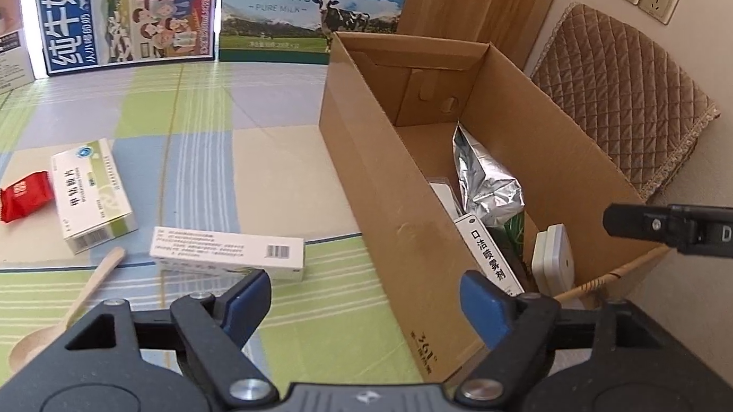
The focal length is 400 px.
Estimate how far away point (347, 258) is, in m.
0.355
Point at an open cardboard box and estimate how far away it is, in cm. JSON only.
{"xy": [374, 171], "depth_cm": 32.5}
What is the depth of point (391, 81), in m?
0.460
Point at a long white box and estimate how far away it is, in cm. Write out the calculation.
Position in the image: (228, 248)
Opposite edges: (225, 272), (229, 232)
Size in the image = √((229 - 225)² + (272 - 232)²) = 40 px
Real size ≈ 3.1 cm
Depth = focal length · real size / size in the image = 400 · 3.1 / 40 = 31.0 cm
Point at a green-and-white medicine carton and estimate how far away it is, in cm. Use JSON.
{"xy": [491, 257], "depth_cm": 32.1}
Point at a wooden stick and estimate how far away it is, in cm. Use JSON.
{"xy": [608, 277], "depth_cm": 22.1}
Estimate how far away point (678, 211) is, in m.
0.144
